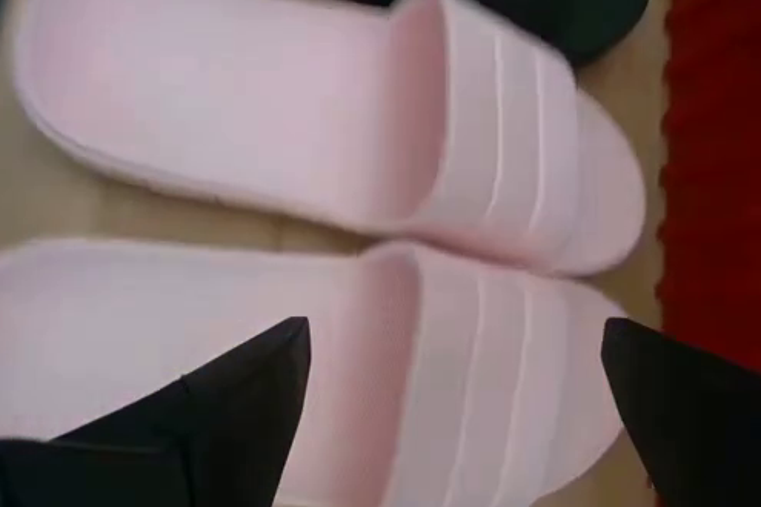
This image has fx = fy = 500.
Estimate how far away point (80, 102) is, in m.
0.169
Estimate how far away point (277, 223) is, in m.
0.200
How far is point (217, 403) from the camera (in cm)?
6.6
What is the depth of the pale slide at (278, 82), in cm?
20.4
